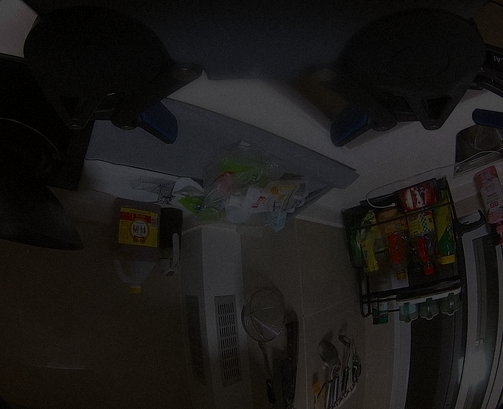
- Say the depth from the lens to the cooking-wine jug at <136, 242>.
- about 20.6 in
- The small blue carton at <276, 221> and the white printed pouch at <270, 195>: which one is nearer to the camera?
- the white printed pouch
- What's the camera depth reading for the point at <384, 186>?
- about 23.7 in
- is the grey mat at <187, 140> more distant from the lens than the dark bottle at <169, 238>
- no
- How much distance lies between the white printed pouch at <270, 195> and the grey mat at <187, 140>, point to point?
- about 6.7 in
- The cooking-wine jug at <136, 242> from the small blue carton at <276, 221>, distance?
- about 13.8 in
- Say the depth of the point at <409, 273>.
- about 27.4 in
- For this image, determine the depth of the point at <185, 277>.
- about 25.9 in
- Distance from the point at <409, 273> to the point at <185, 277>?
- about 31.1 in
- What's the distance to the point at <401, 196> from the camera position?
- about 25.1 in
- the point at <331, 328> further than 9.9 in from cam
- yes
